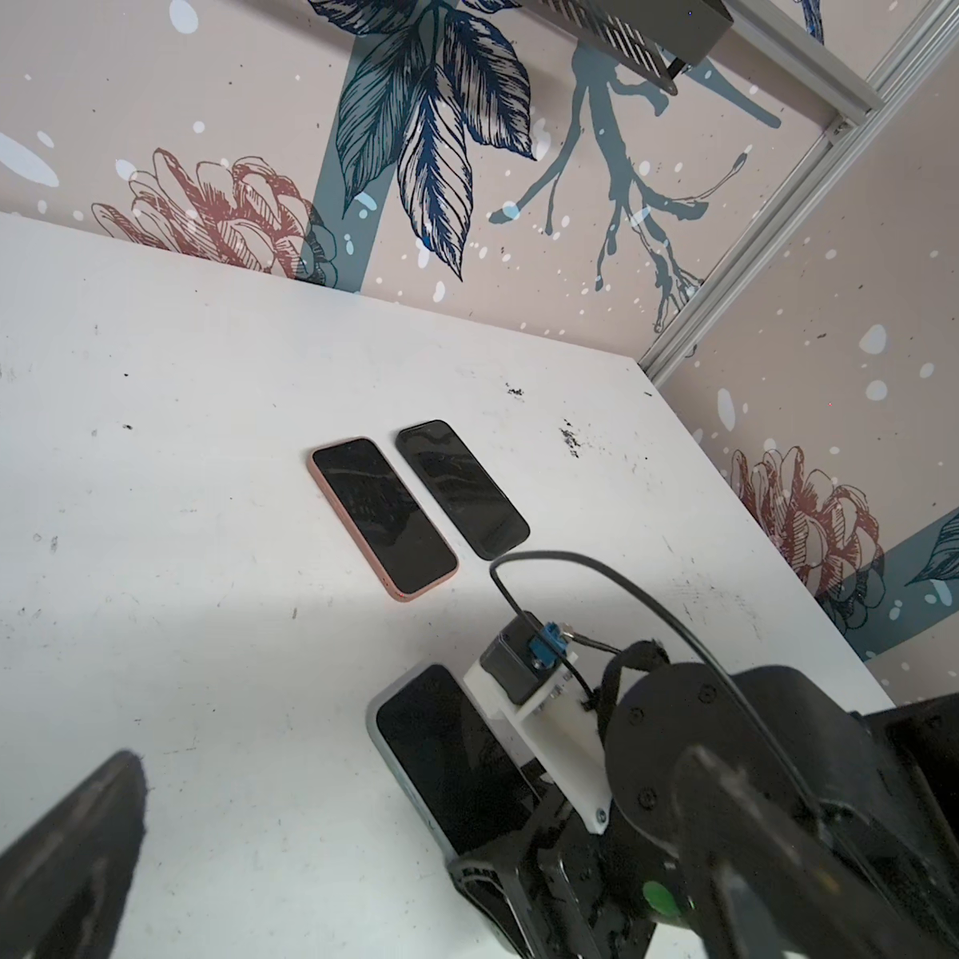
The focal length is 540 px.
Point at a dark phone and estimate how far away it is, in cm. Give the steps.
Position in the image: (471, 787)
Endpoints: (412, 789), (493, 734)
Apparent size = √((493 − 412)² + (789 − 734)²) = 98 px
True size ≈ 6.7 cm
Depth = focal length × true size ÷ apparent size = 540 × 6.7 ÷ 98 = 36.9 cm
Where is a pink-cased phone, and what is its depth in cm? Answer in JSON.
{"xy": [316, 474], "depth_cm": 46.2}
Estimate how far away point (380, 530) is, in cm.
44.6
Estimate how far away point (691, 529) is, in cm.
66.5
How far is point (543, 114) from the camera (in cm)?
62.6
